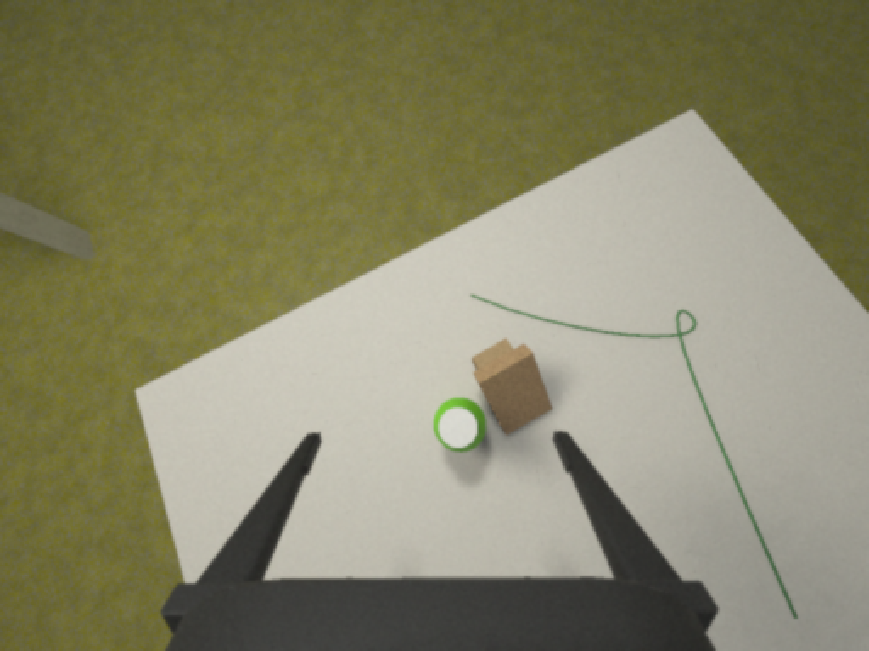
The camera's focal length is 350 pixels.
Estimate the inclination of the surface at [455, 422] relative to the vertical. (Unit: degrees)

90

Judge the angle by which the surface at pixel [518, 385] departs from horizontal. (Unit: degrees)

49

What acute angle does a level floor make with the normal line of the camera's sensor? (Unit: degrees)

76

